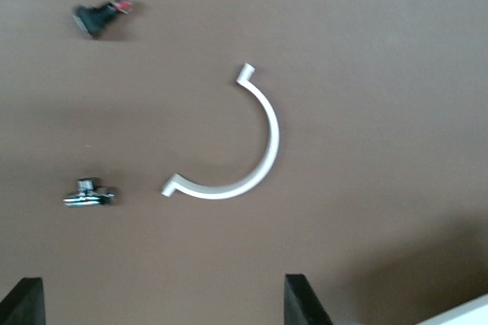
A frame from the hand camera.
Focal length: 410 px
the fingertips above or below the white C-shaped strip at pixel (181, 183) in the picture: Below.
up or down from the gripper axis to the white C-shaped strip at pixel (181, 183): Down.
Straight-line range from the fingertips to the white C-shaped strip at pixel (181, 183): 13.9 inches.
